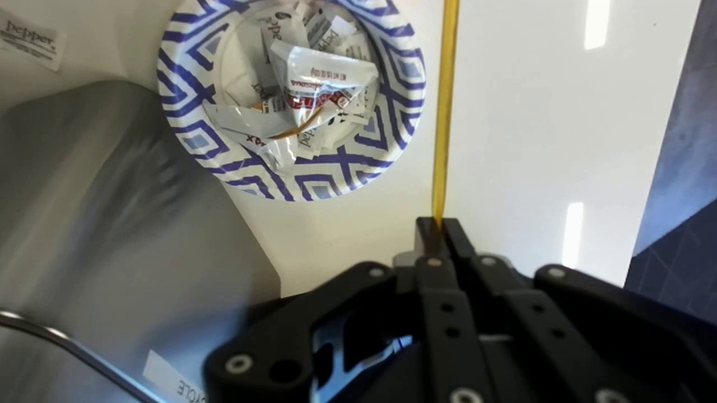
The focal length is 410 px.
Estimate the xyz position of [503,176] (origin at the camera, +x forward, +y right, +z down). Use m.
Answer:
(0.336, 0.116, -0.022)

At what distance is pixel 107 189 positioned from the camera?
0.206 metres

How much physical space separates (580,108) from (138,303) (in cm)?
30.7

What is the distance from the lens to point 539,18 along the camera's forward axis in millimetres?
254

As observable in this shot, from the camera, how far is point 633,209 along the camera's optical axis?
37.7 cm

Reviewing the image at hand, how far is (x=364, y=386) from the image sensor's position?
0.278 feet

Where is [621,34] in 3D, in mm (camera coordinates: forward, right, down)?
(266, 168, -109)

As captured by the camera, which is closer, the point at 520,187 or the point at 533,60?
the point at 533,60

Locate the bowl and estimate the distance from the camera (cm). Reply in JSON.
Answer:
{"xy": [405, 73], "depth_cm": 23.4}

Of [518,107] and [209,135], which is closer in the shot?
[209,135]

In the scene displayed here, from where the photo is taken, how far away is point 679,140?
59.98 inches

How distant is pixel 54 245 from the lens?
168 millimetres

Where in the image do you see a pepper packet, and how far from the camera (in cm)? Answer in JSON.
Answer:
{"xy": [31, 38], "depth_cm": 23.3}

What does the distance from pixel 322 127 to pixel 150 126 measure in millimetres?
104

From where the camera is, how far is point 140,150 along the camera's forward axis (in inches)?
9.23

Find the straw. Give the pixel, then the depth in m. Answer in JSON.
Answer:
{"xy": [444, 111], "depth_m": 0.156}

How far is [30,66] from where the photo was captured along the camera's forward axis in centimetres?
24.2

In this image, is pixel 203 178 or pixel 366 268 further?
pixel 203 178

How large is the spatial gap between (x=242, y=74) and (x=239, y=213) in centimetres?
12.0

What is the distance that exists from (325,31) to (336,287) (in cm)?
16.8
